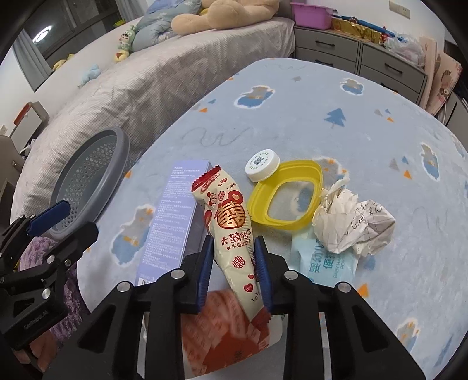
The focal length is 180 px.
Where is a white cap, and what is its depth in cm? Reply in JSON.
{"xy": [262, 164], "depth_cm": 18.1}
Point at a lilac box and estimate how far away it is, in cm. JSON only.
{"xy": [175, 210], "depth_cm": 16.3}
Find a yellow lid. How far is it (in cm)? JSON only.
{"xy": [316, 181], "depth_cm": 14.4}
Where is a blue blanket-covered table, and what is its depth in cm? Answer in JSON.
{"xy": [292, 117], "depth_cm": 24.4}
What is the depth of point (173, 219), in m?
0.158
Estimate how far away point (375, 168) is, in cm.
17.7
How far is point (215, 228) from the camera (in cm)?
11.6
